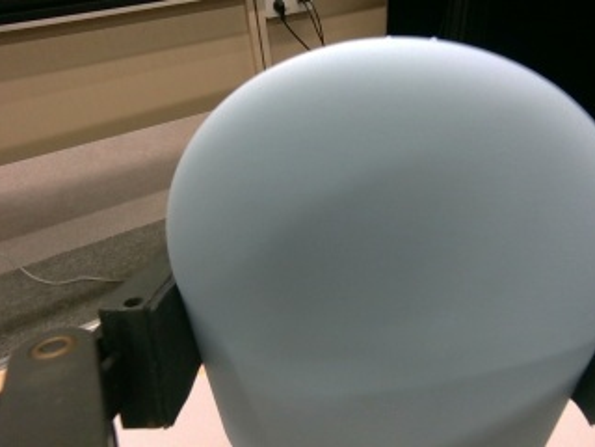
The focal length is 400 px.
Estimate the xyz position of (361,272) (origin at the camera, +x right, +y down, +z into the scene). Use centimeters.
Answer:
(1.0, 0.7, 6.1)

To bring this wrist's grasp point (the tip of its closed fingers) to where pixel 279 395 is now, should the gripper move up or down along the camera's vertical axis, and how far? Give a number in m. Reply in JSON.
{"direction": "down", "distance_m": 0.023}

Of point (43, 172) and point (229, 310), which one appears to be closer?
point (229, 310)

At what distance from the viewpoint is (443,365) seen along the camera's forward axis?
62 mm

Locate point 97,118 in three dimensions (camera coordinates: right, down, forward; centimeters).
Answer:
(-65.7, -34.7, 137.7)

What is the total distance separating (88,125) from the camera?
138.2 centimetres

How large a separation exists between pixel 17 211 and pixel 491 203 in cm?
204.1

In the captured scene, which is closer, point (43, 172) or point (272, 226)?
point (272, 226)

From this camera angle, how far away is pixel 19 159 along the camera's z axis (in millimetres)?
1340

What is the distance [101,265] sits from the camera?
4.629 ft

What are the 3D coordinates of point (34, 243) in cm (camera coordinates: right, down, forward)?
(-96.1, 7.2, 154.7)

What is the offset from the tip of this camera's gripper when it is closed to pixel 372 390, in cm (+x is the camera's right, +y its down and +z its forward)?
(-0.7, 2.1, -4.6)

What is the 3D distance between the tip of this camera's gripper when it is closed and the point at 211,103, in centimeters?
152.0

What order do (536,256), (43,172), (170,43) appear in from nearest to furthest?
1. (536,256)
2. (170,43)
3. (43,172)

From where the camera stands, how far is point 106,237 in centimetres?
153.4

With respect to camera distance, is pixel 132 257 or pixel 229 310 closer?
pixel 229 310

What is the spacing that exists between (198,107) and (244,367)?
154.9cm

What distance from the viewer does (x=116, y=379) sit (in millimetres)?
70

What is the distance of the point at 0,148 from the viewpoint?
129.8 cm

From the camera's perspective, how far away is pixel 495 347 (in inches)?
2.40

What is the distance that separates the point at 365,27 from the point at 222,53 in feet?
1.765

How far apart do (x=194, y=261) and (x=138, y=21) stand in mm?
1424

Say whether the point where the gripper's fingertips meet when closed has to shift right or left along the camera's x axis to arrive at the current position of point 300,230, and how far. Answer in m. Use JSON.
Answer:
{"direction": "left", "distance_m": 0.019}

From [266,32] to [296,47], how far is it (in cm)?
13.3

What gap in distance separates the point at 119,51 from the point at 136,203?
62.1 centimetres

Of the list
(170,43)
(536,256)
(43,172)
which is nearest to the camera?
(536,256)

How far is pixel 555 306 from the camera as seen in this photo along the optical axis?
0.060 metres
